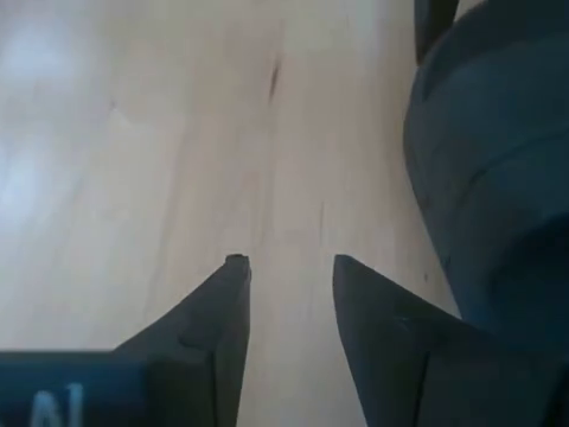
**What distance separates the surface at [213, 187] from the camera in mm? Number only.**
174

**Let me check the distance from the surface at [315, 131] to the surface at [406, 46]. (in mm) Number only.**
66

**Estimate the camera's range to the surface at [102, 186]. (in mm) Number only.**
184

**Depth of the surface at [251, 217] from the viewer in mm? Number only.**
164

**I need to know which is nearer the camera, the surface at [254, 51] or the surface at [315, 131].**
surface at [315, 131]

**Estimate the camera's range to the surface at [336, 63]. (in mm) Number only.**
197

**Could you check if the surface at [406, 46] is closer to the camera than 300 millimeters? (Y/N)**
Y

